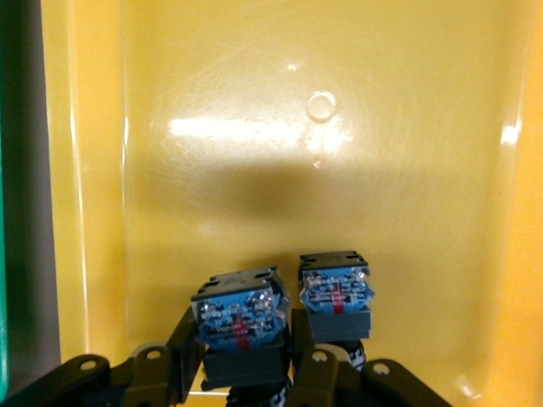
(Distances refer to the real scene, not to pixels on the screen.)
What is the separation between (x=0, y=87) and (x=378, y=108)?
19.4 centimetres

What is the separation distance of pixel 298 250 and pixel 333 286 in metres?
0.032

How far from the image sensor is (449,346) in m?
0.206

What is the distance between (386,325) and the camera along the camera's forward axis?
20.4 centimetres

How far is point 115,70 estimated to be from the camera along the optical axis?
182 mm

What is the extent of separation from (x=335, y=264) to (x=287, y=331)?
4.8 cm

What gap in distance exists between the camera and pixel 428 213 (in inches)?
7.68

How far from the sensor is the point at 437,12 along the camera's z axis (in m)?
0.181

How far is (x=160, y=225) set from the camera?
0.644 feet

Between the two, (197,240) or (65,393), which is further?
(197,240)

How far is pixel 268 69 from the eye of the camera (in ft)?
0.608

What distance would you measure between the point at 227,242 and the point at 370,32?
13.7cm

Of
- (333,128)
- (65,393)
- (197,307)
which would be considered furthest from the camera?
(333,128)

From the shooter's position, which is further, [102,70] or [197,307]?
[102,70]

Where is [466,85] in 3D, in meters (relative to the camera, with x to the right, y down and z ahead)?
(0.105, -0.064, 0.186)

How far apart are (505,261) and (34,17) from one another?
0.954 ft

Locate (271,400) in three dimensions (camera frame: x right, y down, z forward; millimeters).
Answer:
(0, 78, 138)

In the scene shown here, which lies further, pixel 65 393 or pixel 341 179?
pixel 341 179

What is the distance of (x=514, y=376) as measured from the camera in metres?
0.195

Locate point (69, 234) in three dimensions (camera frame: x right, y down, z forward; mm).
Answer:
(-100, 15, 171)

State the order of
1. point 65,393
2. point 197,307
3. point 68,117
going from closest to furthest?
point 65,393 < point 197,307 < point 68,117

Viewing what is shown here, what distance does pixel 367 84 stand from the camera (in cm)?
18.6

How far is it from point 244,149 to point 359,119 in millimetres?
64
